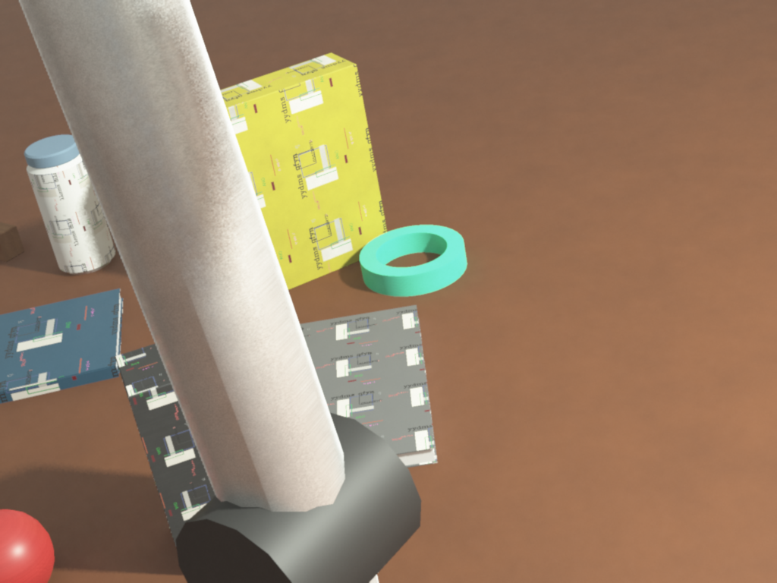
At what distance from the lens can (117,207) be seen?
2.057 ft

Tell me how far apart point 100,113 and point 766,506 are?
579mm

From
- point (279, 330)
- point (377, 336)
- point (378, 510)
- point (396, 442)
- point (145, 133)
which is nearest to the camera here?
point (145, 133)

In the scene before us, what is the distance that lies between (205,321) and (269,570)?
0.472 feet

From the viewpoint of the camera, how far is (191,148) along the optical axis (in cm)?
61.5

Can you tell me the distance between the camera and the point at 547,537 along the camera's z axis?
0.932 m

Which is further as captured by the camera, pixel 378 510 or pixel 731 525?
pixel 731 525

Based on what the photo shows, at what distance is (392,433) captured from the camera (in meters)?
1.051

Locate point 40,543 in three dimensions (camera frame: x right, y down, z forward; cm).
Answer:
(-26.2, 19.0, 94.5)

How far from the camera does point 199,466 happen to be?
925 millimetres

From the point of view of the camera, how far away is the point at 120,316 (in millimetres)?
1343

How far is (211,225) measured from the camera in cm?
62.9

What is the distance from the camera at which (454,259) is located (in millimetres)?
1284

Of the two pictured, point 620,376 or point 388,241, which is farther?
point 388,241

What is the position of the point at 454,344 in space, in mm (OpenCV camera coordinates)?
(63, 50, 1186)

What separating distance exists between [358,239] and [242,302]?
709 mm

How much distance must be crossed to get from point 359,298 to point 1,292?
0.441 metres
